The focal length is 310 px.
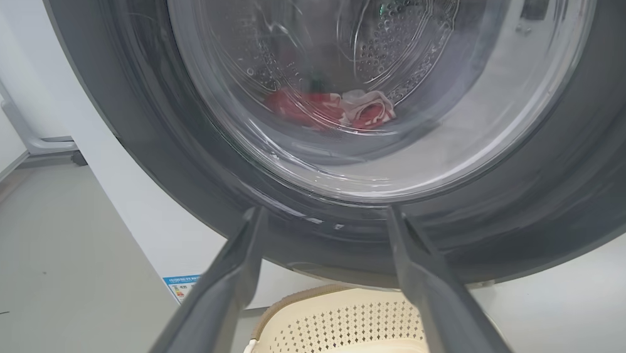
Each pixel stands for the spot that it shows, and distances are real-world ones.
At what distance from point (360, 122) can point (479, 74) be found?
0.131 meters

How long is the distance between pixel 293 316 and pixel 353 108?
265 mm

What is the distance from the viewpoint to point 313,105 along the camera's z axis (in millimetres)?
351

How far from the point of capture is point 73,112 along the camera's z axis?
0.265 metres

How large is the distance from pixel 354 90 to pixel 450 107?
0.108 meters

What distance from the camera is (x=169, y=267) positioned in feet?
1.344

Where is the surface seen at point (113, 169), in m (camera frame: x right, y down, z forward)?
(-0.193, -0.007, 0.299)

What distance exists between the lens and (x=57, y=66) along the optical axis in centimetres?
24.5

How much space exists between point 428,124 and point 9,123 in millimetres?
1140

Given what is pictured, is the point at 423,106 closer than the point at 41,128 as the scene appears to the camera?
Yes

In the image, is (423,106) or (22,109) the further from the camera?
(22,109)

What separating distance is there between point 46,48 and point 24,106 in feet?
2.936

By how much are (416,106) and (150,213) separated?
319mm

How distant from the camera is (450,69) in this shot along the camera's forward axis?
32.1 cm

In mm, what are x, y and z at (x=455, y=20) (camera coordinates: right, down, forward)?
(143, -157, 302)

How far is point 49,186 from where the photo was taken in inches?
31.56

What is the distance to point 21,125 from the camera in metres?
0.893

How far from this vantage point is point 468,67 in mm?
311

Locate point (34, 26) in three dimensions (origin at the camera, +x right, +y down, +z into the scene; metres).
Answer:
(-0.210, -0.113, 0.228)

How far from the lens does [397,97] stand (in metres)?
0.350

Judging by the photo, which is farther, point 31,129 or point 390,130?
point 31,129
